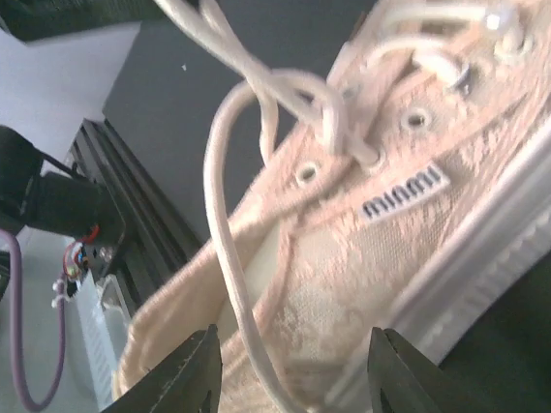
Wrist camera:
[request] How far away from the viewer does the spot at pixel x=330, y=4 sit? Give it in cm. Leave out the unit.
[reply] 24.9
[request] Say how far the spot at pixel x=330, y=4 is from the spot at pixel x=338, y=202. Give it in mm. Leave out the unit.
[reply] 193
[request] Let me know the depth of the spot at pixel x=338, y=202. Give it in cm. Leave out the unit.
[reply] 10.9
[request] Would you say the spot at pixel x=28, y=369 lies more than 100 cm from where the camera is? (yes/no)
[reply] no
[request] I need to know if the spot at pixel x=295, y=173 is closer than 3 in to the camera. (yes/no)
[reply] no
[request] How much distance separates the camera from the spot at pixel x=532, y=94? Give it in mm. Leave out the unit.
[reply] 94
